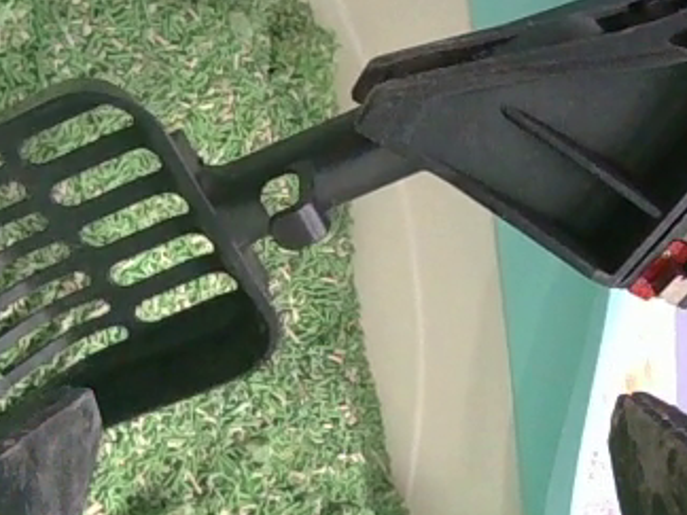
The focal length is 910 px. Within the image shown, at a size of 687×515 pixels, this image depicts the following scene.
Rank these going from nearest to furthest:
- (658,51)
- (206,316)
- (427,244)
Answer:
(658,51) → (206,316) → (427,244)

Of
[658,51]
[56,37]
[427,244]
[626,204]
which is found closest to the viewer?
[658,51]

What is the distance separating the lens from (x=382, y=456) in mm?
410

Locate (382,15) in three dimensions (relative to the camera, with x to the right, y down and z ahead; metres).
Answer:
(0.018, -0.108, 0.412)

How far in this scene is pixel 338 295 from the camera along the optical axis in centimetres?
41.7

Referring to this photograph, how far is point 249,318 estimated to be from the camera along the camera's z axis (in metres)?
0.273

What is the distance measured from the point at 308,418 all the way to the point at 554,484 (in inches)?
4.14

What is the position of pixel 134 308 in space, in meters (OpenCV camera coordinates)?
(-0.063, 0.016, 0.278)

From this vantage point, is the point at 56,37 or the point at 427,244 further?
the point at 427,244

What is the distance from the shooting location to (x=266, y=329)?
10.68 inches

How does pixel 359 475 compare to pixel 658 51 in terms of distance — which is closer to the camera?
pixel 658 51

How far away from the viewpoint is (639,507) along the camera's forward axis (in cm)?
13.3

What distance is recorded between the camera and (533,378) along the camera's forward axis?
374 millimetres

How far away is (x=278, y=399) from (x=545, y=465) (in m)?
0.113

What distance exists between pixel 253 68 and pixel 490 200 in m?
0.181

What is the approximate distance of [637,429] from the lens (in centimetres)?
13.5

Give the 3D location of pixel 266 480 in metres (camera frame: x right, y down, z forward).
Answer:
(-0.031, 0.090, 0.365)

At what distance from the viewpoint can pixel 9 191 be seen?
0.258 meters

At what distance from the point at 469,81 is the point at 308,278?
0.197 metres

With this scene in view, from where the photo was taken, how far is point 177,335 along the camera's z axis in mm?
282

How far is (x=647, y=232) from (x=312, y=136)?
0.090m

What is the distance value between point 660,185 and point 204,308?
0.136 metres

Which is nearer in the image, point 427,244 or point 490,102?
point 490,102
